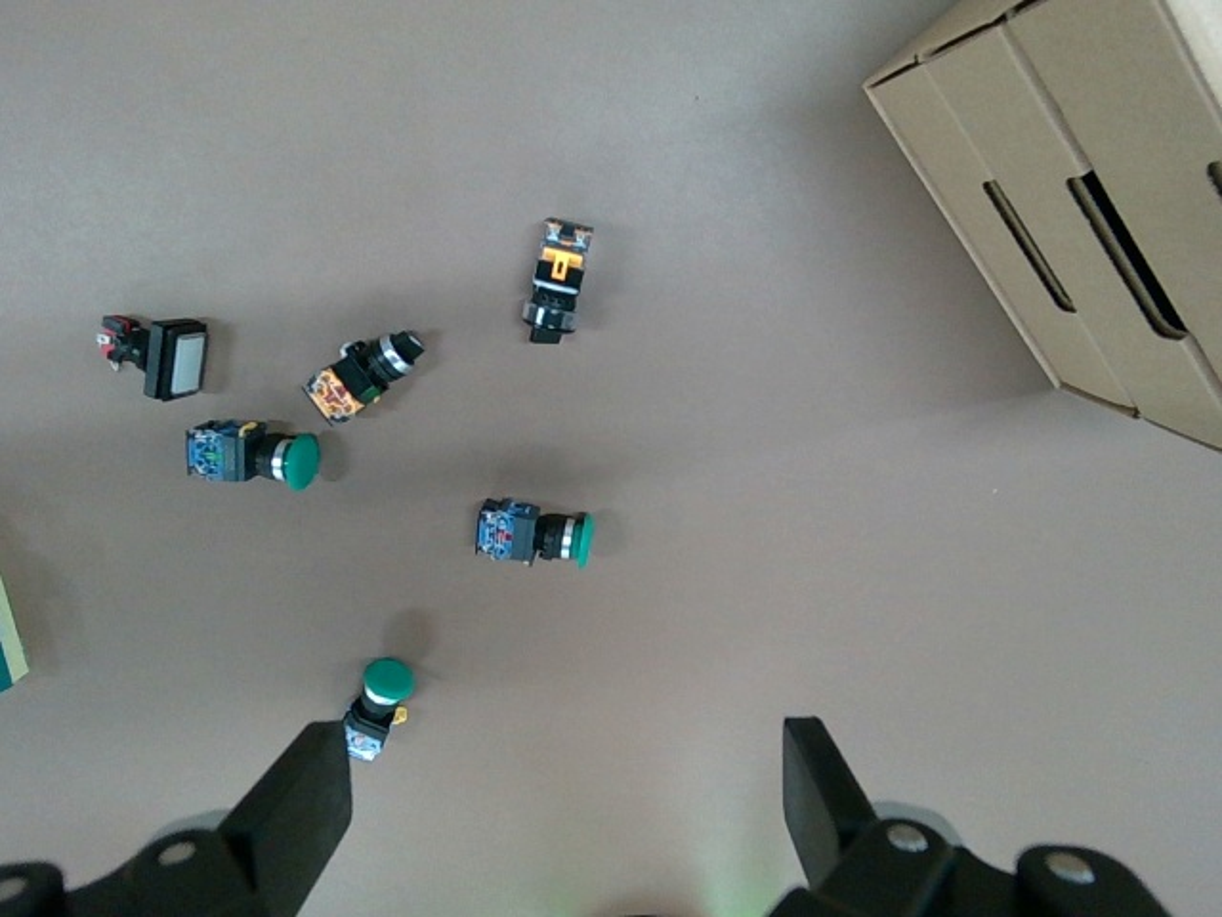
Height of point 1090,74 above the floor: 19.9 cm
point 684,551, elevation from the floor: 0.0 cm
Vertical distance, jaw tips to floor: 35.3 cm
